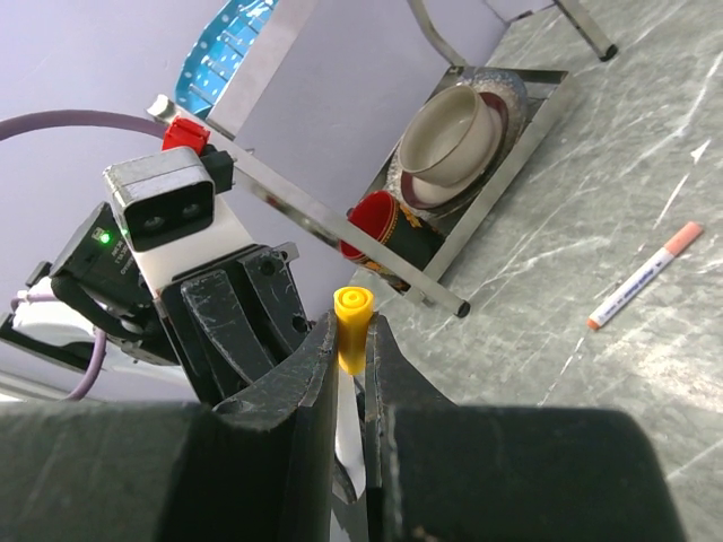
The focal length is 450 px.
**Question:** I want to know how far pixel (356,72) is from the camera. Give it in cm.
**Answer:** The camera is 80.8 centimetres from pixel (356,72).

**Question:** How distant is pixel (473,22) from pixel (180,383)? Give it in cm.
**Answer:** Estimated: 83.0 centimetres.

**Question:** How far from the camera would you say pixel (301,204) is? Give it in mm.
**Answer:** 454 millimetres.

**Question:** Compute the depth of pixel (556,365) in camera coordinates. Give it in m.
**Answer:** Looks like 0.424 metres.

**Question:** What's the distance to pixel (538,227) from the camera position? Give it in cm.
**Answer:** Somewhere near 53.3 centimetres.

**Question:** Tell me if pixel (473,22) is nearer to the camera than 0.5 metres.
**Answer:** No

